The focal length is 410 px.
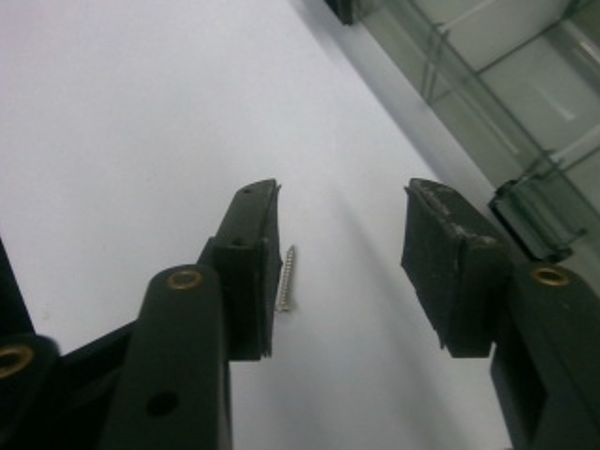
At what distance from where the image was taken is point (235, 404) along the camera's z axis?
0.473 feet

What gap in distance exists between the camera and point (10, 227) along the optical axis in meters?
0.178

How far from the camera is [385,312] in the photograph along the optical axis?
0.464 ft

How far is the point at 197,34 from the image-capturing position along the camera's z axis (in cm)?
18.2

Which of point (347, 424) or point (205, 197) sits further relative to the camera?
point (205, 197)

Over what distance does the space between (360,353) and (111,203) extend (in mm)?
117

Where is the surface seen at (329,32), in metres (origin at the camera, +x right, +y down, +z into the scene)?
(0.012, -0.080, 0.169)

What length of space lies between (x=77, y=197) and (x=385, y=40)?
0.142 metres

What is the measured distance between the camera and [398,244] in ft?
0.478

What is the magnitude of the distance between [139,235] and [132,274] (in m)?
0.016

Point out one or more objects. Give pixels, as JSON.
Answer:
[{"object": "screw", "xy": [285, 278]}]

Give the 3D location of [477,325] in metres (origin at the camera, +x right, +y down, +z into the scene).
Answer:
(0.035, 0.020, 0.079)

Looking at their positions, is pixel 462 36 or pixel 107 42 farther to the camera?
pixel 107 42

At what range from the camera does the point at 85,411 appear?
6.0cm

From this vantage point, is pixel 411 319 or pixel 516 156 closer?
pixel 516 156

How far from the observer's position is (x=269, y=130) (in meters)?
0.166

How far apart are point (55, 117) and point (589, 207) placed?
20.8 centimetres

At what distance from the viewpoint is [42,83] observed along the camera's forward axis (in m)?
0.193
